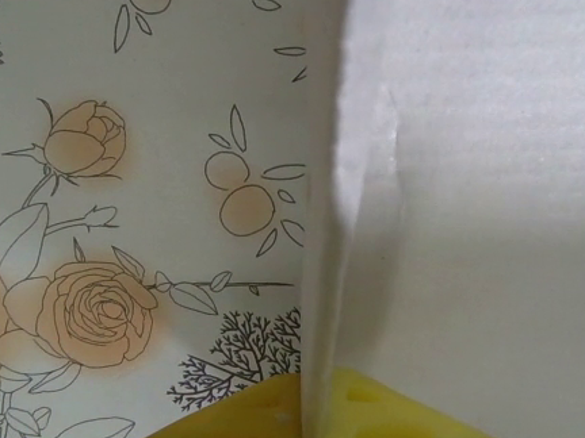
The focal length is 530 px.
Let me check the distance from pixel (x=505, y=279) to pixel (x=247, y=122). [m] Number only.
0.069
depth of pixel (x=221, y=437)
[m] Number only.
0.072
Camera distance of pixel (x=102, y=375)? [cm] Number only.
12.6
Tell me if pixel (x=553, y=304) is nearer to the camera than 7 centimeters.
No.
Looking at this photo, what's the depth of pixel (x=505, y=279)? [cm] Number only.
12.1
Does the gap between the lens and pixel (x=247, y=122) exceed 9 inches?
No.
